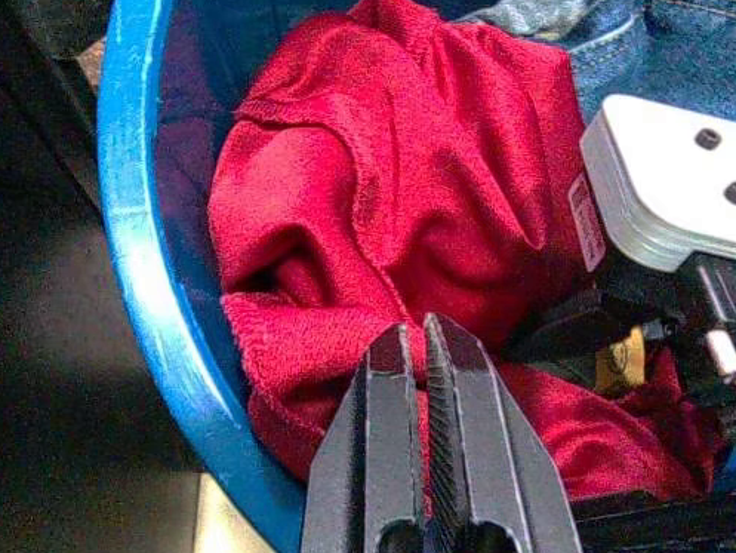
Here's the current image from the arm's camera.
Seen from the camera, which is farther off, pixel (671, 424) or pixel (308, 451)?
pixel (671, 424)

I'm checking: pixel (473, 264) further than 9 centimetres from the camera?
yes

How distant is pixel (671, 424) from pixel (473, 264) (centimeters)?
approximately 8.6 centimetres

